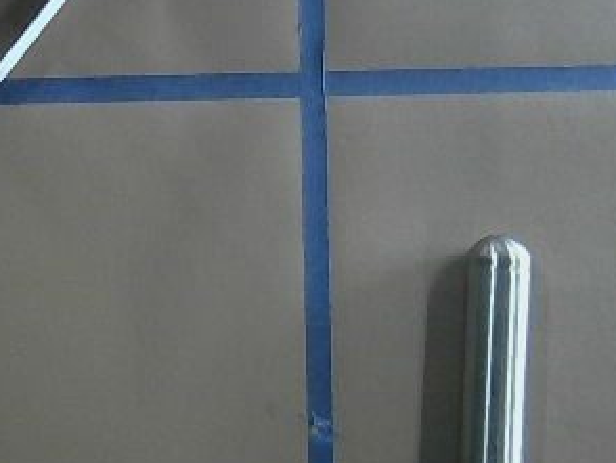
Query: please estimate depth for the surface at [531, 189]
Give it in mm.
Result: about 391 mm
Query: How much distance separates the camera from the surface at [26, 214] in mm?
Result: about 365 mm
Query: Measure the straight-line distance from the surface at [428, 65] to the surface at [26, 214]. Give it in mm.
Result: about 165 mm
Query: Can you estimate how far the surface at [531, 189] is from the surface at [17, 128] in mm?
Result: about 200 mm
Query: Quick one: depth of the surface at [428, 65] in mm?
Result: about 385 mm
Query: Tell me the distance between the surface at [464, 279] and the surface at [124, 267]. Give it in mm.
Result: about 132 mm
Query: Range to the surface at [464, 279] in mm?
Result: about 387 mm
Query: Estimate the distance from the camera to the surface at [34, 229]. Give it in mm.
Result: about 366 mm
